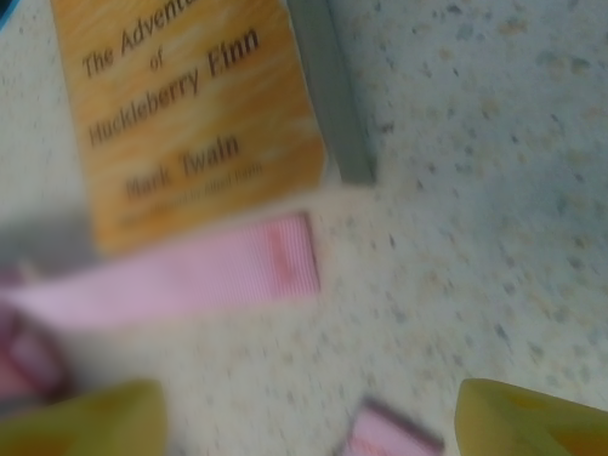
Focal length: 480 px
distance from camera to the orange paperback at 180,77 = 14.4 cm
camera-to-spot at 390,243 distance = 13.8 cm
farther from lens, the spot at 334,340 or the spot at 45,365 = the spot at 45,365
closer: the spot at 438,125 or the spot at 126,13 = the spot at 438,125
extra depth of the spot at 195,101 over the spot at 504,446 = 6.9 cm
